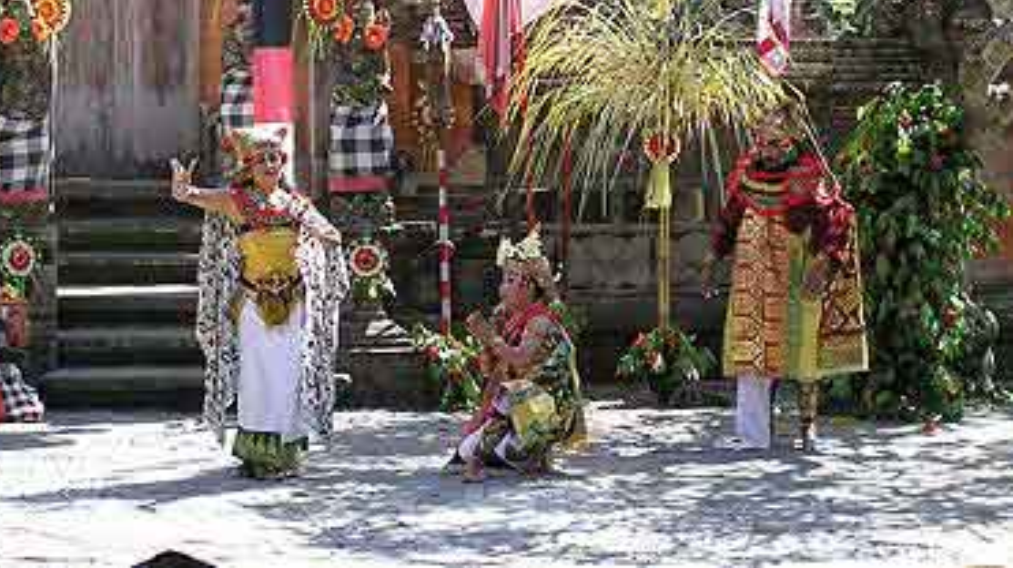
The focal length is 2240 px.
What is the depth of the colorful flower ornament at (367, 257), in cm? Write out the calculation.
Opposite edges: (347, 259), (386, 259)
Real span ~ 22.1 cm
Span in the image = 386 - 347 = 39 px
Depth = focal length * real span / span in the image = 2240 * 22.1 / 39 = 1269.3 cm
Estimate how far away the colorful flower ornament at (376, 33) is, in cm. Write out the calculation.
Opposite edges: (381, 9), (373, 51)
Real span ~ 24.2 cm
Span in the image = sqrt((381 - 373)**2 + (51 - 9)**2) = 43 px
Depth = focal length * real span / span in the image = 2240 * 24.2 / 43 = 1260.7 cm
